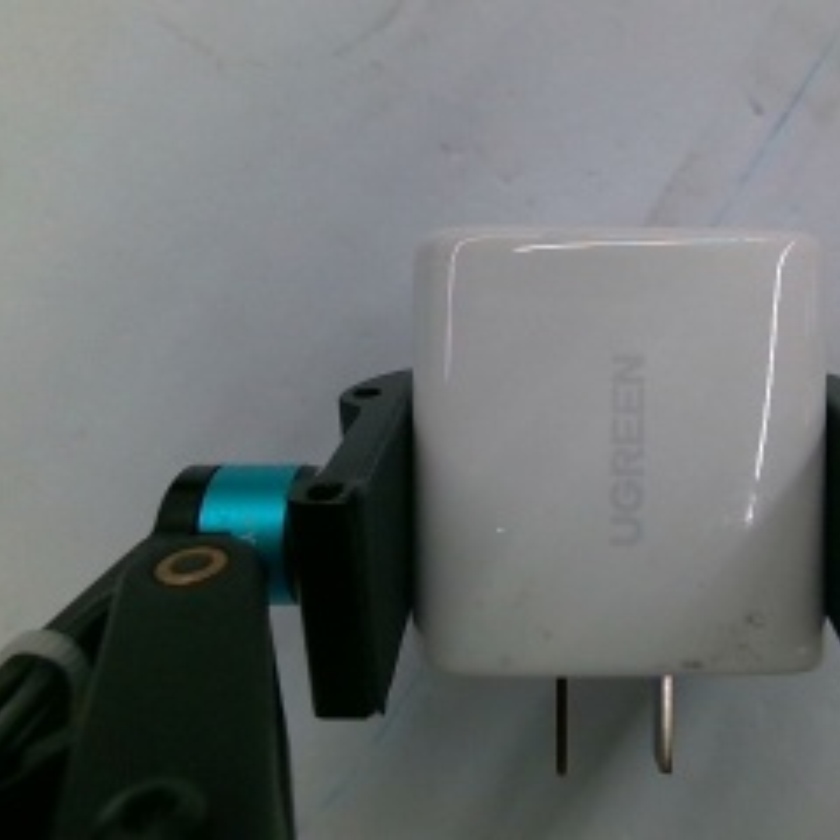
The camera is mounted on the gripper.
What's the actual width across the white UGREEN charger?
a: 49 mm
b: 90 mm
c: 15 mm
d: 27 mm
a
